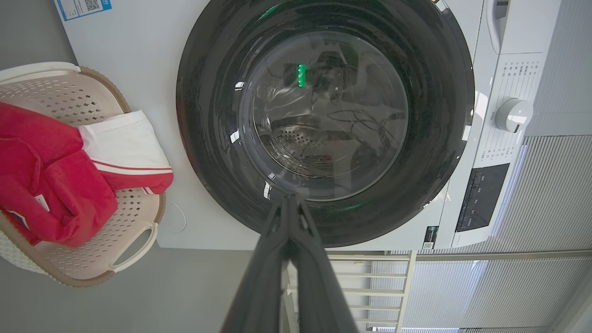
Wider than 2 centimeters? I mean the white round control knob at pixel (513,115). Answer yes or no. yes
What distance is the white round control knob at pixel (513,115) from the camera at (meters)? 0.320
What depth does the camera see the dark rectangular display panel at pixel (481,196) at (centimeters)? 39.4
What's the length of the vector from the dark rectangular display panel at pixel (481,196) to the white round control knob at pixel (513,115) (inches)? 5.9
